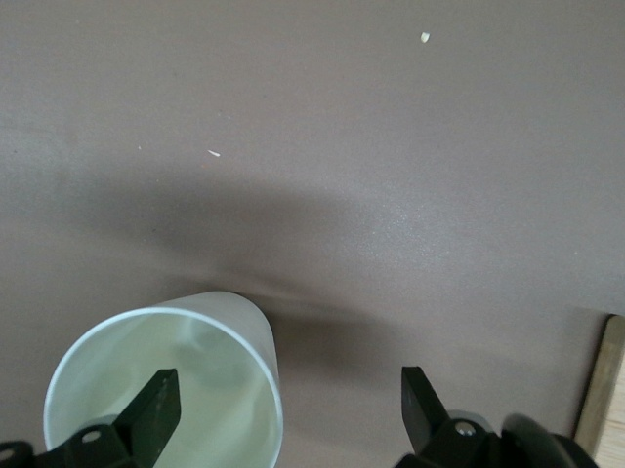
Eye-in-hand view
### Is the white cup @ <211, 335> positioned to the left or right of the gripper in this frame?
Left

### Gripper needs to face the wooden cutting board @ <600, 434>. What's the shift across and up/down?
Right by 15.8 cm / down by 4.6 cm

### How far is the wooden cutting board @ <600, 434> in front of your fingers, counting only the direction they point?
2.2 cm

### Looking down the gripper's axis, how far ahead of the tips is the white cup @ <211, 335>?
3.7 cm

